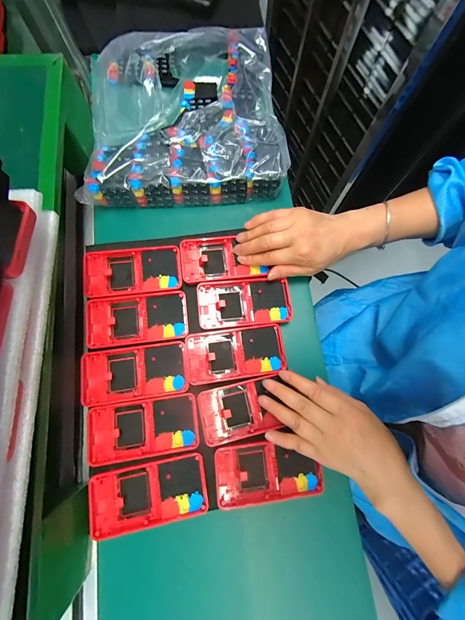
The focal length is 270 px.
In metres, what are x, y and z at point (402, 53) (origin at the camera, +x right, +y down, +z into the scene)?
(0.266, -0.402, 0.406)

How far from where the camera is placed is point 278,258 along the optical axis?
348 mm

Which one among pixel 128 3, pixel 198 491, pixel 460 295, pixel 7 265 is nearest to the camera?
pixel 7 265

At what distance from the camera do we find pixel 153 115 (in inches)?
17.47

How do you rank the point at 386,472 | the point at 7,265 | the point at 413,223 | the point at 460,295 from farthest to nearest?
the point at 413,223
the point at 386,472
the point at 460,295
the point at 7,265

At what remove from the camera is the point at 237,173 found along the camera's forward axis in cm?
37.5

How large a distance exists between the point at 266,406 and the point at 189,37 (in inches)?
20.24

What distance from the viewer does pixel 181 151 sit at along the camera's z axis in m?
0.393

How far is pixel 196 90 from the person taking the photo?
0.449 metres

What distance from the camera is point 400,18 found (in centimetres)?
38.9

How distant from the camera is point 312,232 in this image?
1.088 ft

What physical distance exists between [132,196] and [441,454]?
1.518ft

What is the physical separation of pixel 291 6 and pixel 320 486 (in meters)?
0.932

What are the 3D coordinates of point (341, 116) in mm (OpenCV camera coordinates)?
(240, -425, 576)

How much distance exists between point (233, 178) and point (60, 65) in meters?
0.243

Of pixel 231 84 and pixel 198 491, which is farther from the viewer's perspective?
pixel 231 84

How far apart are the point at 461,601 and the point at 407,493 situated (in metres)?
0.112

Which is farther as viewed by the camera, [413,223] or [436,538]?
[413,223]

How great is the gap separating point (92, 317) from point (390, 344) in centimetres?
37.1

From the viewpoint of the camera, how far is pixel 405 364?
273 millimetres

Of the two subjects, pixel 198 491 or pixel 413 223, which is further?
pixel 413 223

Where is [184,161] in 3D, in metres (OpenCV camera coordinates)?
(-0.068, -0.212, 0.387)

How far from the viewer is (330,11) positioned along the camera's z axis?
1.614ft
